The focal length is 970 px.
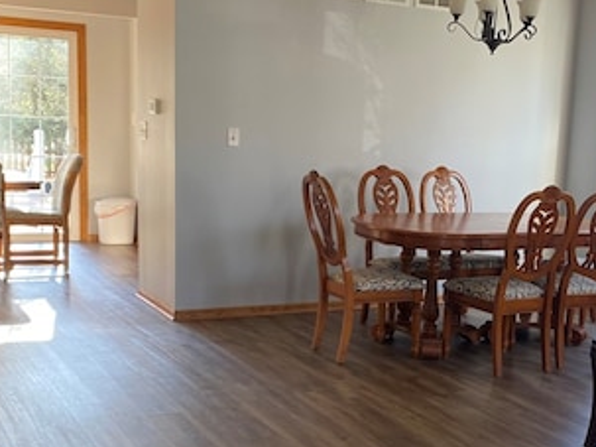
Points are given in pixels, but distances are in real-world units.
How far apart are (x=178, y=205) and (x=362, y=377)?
1.89m

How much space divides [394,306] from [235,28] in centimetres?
202

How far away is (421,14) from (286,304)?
223 cm

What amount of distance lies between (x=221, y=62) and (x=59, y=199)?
2229 mm

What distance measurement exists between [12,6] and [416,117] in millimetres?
4222

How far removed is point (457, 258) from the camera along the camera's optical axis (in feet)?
18.4

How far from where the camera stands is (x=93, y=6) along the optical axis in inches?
372

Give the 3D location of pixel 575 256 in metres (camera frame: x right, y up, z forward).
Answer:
(1.61, -0.19, 5.47)

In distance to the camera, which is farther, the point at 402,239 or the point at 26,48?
the point at 26,48

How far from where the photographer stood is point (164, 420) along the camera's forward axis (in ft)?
13.9

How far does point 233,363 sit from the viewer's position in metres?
5.24

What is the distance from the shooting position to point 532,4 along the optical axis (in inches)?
213

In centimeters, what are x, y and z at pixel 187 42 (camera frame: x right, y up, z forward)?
(-65, 109, 616)

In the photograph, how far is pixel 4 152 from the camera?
31.4 feet

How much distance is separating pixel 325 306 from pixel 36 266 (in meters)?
3.46

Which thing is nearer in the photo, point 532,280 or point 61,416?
point 61,416

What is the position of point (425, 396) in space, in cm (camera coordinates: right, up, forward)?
(62, -85, 466)

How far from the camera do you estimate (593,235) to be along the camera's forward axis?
5.50m

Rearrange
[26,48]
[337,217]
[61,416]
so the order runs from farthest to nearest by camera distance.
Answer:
1. [26,48]
2. [337,217]
3. [61,416]

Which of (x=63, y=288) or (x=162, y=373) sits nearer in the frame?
(x=162, y=373)

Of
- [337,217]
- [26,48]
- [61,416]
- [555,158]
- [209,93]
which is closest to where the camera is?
[61,416]

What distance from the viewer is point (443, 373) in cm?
511

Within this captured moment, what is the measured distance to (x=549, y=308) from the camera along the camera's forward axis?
529 centimetres
